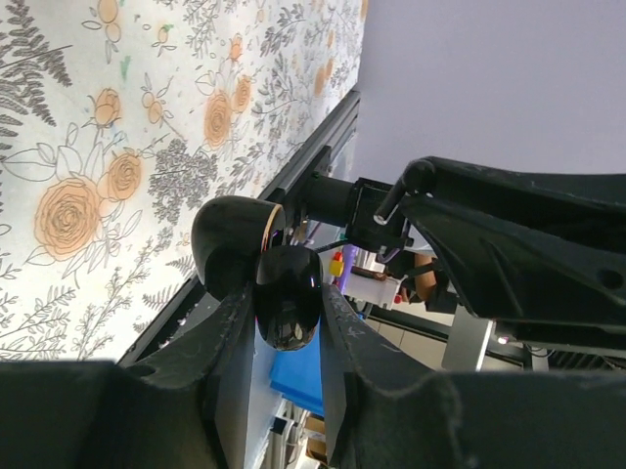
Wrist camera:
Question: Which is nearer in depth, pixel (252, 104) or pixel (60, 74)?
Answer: Closer: pixel (60, 74)

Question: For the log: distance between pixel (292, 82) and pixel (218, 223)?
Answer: Around 34.7cm.

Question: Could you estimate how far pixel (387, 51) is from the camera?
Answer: 74.4cm or so.

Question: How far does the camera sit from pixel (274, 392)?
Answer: It's 73.3cm away.

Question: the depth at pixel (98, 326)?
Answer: 23.7cm from the camera.

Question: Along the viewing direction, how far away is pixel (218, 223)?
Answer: Roughly 13.5cm from the viewpoint.

